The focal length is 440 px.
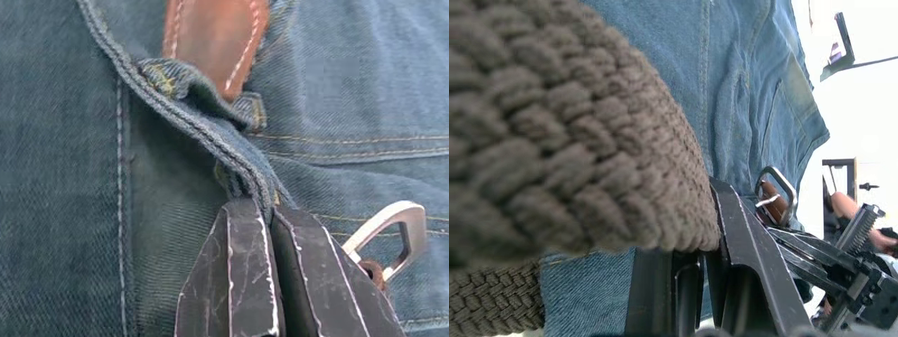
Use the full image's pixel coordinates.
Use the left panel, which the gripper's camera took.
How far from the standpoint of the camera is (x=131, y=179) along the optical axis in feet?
0.391

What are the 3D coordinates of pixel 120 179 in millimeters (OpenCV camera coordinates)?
(-28, 3, 119)

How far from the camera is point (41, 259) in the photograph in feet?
0.367

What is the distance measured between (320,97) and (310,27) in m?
0.034

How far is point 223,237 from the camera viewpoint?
0.073 metres

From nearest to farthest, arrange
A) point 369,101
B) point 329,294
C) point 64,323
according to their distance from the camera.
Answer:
point 329,294 → point 64,323 → point 369,101

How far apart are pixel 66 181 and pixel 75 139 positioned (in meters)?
0.012

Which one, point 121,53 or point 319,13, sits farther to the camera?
point 319,13

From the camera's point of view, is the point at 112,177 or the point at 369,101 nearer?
the point at 112,177

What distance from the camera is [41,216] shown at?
0.378 feet

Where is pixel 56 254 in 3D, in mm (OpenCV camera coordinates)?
(-43, 22, 113)

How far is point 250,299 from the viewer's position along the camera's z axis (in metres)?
0.061

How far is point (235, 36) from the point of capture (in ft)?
0.434

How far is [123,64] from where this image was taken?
0.126 metres

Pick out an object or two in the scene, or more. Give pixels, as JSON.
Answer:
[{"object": "buckle", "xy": [386, 236]}]

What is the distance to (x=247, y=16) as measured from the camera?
134mm

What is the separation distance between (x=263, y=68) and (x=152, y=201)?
0.240ft

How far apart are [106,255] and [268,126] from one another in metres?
0.073
